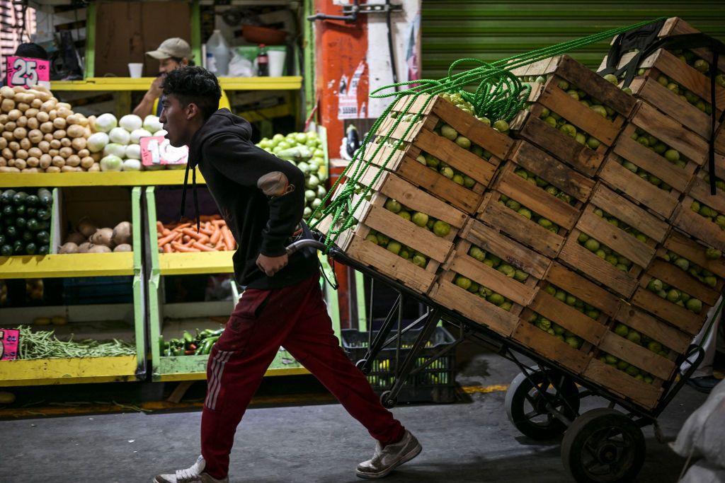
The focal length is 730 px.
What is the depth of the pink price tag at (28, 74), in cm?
583.2
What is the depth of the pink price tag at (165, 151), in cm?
563.7
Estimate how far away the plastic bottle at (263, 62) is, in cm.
724.6
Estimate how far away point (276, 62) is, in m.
7.270
